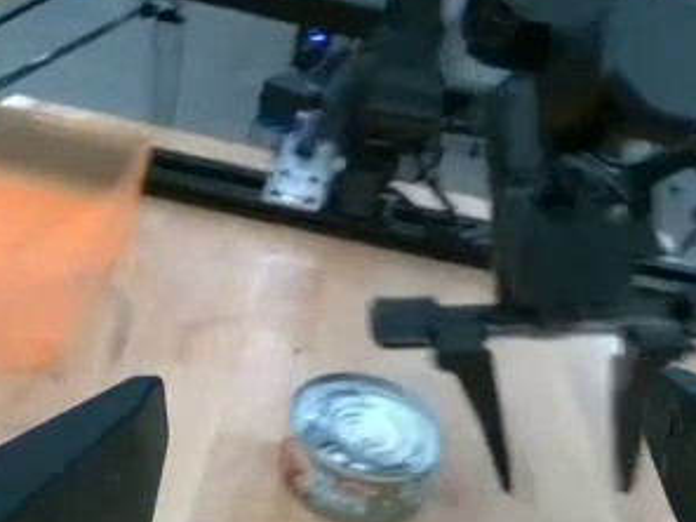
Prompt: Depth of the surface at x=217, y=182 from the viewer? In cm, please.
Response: around 69.5 centimetres

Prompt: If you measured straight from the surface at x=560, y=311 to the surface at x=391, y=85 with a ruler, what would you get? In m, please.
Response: around 0.327 metres

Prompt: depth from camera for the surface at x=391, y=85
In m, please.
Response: around 0.614 metres

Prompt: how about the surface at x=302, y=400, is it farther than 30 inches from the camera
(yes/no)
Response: no

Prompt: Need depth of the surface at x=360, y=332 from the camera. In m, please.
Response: around 0.554 metres

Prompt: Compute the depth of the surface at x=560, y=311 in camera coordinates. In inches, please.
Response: around 13.3 inches

